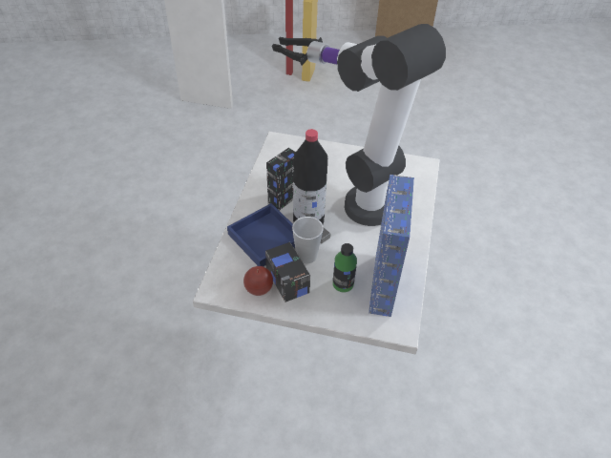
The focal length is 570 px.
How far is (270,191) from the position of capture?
5.278 feet

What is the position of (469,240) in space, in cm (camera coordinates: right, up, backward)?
(75.0, -5.5, -261.9)

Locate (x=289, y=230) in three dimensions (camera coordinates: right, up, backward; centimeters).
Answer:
(-4.4, -0.4, -158.8)

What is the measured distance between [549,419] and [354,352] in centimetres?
73.3

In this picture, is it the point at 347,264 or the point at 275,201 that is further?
the point at 275,201

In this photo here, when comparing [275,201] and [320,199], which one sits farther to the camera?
[275,201]

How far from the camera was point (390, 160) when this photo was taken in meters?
1.474

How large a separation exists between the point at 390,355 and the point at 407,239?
112.7 cm

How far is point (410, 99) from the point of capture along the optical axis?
4.278ft

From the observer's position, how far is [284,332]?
7.450 ft

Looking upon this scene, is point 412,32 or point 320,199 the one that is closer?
point 412,32

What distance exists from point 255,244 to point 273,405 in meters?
0.785

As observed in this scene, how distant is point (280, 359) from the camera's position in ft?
7.186

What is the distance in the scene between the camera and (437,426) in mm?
2025

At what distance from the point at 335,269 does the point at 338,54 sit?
561 millimetres

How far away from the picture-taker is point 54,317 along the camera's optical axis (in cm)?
229.7

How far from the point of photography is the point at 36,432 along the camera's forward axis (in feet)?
6.494

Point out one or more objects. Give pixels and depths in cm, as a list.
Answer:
- tray [262,233]: 158.1 cm
- bottle [345,269]: 138.6 cm
- box [391,244]: 121.4 cm
